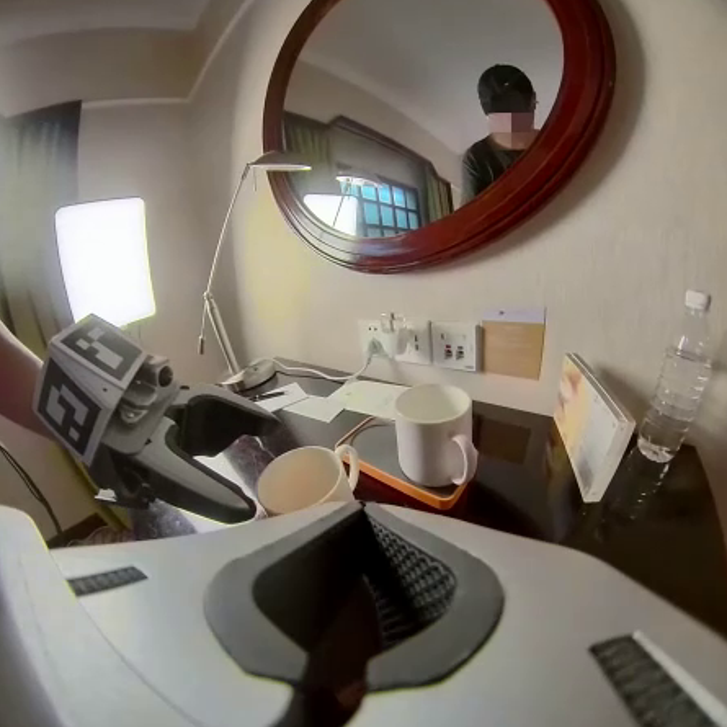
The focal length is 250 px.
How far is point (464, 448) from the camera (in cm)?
21.2
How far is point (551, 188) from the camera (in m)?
0.227
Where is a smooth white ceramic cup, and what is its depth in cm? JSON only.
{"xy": [419, 423], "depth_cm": 22.6}
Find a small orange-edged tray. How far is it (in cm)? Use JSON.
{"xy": [371, 438], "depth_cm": 36.0}
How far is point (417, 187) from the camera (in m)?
0.356
